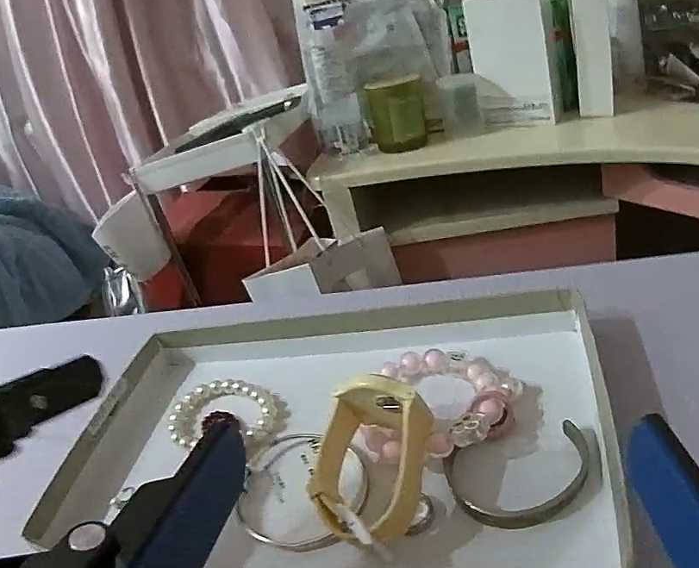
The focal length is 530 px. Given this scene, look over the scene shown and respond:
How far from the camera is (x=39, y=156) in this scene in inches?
46.24

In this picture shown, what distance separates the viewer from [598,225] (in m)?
0.656

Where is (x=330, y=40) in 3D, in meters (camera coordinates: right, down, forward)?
(-0.034, -0.319, 0.653)

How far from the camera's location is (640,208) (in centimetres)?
62.0

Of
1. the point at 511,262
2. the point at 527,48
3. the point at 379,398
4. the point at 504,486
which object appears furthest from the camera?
the point at 511,262

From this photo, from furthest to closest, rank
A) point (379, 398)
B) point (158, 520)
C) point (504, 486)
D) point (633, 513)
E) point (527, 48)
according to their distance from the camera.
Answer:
1. point (527, 48)
2. point (379, 398)
3. point (504, 486)
4. point (633, 513)
5. point (158, 520)

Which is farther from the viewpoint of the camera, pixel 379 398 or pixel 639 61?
pixel 639 61

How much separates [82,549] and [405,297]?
32.1 centimetres

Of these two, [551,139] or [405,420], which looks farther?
[551,139]

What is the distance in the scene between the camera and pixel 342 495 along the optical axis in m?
0.244

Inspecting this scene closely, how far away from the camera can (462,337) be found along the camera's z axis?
310 mm

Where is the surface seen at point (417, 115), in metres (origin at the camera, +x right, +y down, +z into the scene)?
(0.086, -0.224, 0.681)

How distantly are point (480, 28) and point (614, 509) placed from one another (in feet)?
2.076

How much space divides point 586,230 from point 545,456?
51.8 cm

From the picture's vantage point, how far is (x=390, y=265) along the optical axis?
70.8 cm

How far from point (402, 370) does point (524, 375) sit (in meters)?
0.070

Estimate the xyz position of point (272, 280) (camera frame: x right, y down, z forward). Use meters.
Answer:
(-0.099, -0.004, 0.680)

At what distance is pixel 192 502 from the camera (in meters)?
0.094

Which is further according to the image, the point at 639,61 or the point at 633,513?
the point at 639,61

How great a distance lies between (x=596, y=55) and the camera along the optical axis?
612 mm

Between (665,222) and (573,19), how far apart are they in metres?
0.301

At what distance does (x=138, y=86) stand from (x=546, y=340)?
1017mm

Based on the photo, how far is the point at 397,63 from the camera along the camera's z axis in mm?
686
